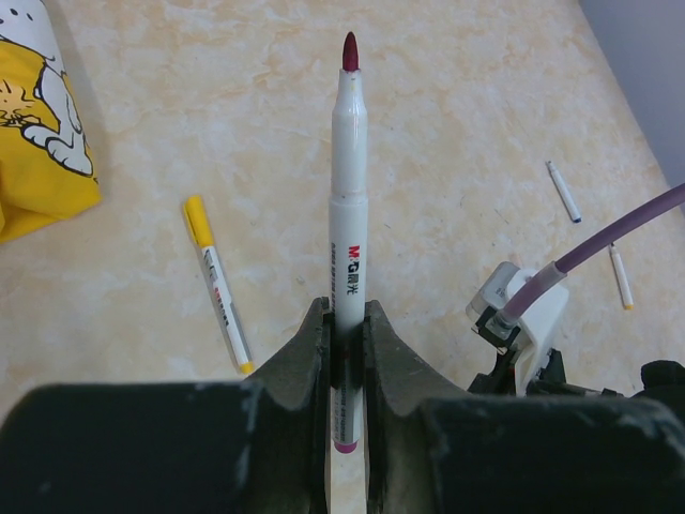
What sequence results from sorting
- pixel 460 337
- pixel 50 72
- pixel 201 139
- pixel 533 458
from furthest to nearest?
pixel 460 337 > pixel 201 139 > pixel 50 72 > pixel 533 458

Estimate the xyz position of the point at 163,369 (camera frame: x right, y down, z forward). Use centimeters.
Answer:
(-13.0, 7.9, 29.2)

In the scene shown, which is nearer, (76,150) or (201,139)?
(76,150)

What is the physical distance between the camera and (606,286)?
51.6 cm

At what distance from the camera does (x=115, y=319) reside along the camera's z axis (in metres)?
0.287

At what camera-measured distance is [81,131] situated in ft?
0.902

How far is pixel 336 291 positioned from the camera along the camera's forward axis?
11.2cm

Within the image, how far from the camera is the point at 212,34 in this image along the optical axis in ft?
1.239

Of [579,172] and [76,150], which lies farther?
[579,172]

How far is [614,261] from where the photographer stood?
53.2 centimetres

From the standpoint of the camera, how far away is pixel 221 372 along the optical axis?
30.7 centimetres

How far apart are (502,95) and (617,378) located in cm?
36.8

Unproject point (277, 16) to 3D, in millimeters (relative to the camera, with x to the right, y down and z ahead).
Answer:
(-70, -240, 414)

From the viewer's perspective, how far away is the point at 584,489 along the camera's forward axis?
3.0cm

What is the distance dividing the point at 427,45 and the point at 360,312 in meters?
0.473

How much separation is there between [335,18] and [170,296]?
0.337 meters

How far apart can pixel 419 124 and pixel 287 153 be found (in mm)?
161
